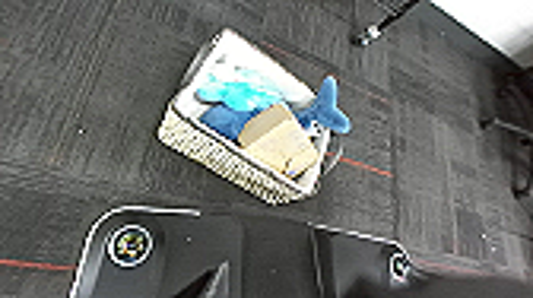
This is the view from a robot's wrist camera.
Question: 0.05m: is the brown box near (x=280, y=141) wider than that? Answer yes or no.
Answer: Yes.

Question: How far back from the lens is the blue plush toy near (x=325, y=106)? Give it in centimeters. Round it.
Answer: 74cm.

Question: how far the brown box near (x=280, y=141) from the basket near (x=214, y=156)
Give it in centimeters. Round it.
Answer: 16cm.

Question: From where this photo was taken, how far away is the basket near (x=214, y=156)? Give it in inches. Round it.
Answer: 27in.

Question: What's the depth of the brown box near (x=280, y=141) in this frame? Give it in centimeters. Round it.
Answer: 66cm.

